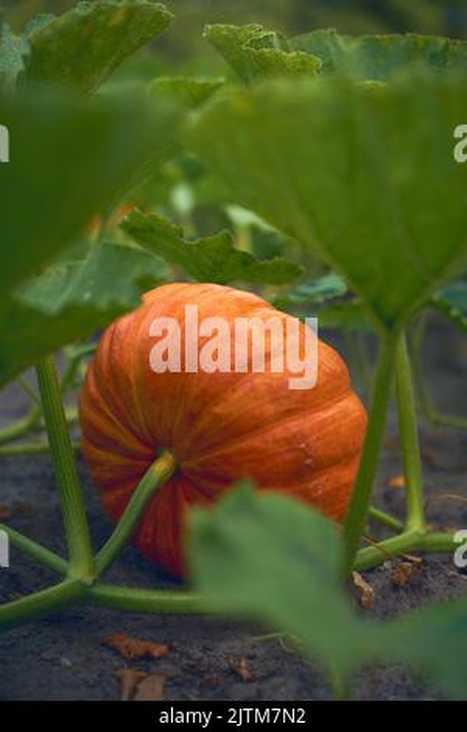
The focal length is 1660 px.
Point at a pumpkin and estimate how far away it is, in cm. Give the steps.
Location: (214, 424)
Endpoints: (80, 408), (360, 439)
Apparent size = sqrt((360 - 80)^2 + (439 - 408)^2) = 282 px
Actual size: about 29.0 cm
Depth = focal length * actual size / apparent size = 1660 * 29.0 / 282 = 170.7 cm
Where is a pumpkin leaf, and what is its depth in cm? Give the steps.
Location: (266, 578)
Endpoints: (196, 508), (368, 651)
Apparent size = sqrt((368 - 196)^2 + (651 - 508)^2) = 224 px
Actual size: about 15.7 cm
Depth = focal length * actual size / apparent size = 1660 * 15.7 / 224 = 116.3 cm
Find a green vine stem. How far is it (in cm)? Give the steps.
Location: (371, 452)
Endpoints: (346, 577), (393, 334)
Apparent size = sqrt((393 - 346)^2 + (577 - 334)^2) = 248 px
Actual size: about 21.6 cm
Depth = focal length * actual size / apparent size = 1660 * 21.6 / 248 = 144.6 cm
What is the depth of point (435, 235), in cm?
138.4
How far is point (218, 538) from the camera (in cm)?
118.8
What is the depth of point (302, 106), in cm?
131.6
